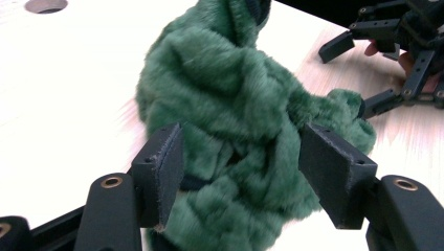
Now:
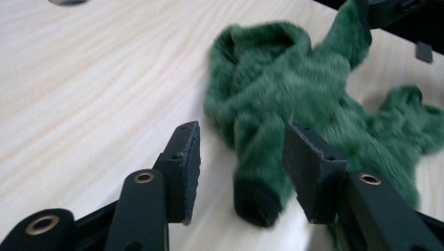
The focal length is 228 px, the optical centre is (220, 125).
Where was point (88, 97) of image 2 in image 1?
[48, 94]
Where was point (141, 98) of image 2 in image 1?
[100, 95]
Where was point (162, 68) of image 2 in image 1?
[125, 68]
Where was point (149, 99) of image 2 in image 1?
[107, 96]
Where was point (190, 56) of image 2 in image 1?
hidden
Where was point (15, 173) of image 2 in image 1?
out of view
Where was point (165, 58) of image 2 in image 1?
[129, 58]
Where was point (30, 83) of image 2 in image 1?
out of view
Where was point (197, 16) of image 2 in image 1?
[166, 20]
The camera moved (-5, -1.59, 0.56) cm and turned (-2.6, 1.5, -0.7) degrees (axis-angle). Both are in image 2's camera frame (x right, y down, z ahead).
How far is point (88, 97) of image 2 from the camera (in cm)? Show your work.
In image 1: (48, 94)
Lens distortion: small
Corrected for the turn = (48, 94) rotated by (2.6, -1.5, 0.7) degrees = (38, 80)
Parallax in x = 38 - 88 = -50 px
Pixels from centre = 38 - 220 = -182 px
Depth = (focal length × move right - pixels from centre × move ahead) / parallax = (228 × (-5) - (-182) × 0.56) / (-50) = (-1140 - (-101.92)) / (-50) = -1038.08 / (-50) = 20.8 cm
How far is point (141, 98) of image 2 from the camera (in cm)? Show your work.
In image 1: (100, 95)
Lens distortion: small
Corrected for the turn = (100, 95) rotated by (2.6, -1.5, 0.7) degrees = (92, 82)
Parallax in x = 92 - 141 = -49 px
Pixels from centre = 92 - 220 = -128 px
Depth = (focal length × move right - pixels from centre × move ahead) / parallax = (228 × (-5) - (-128) × 0.56) / (-49) = (-1140 - (-71.68)) / (-49) = -1068.32 / (-49) = 21.8 cm
